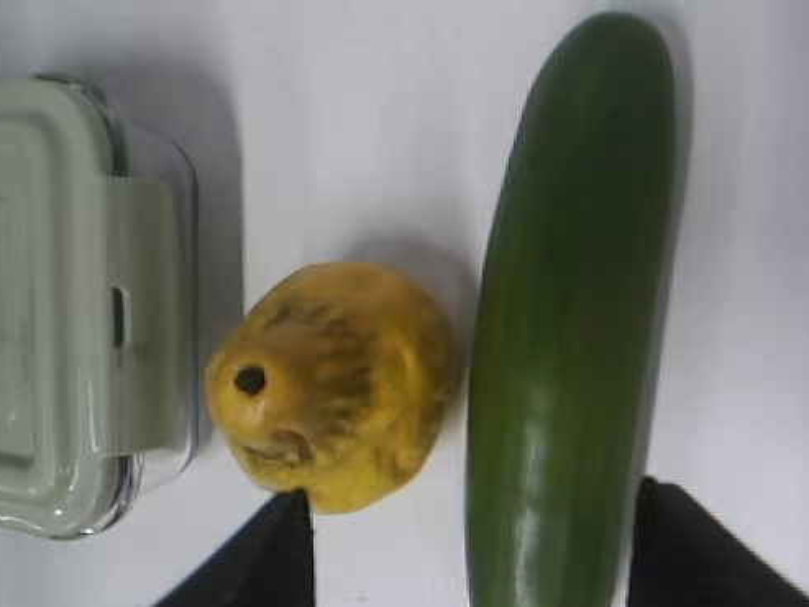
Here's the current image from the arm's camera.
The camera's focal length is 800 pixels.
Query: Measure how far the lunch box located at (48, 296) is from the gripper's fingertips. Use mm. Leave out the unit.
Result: 178
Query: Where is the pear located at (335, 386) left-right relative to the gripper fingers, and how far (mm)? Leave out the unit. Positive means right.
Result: -31
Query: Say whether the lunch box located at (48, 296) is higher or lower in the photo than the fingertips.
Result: higher
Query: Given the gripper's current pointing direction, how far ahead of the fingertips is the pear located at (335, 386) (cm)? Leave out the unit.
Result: 7.6
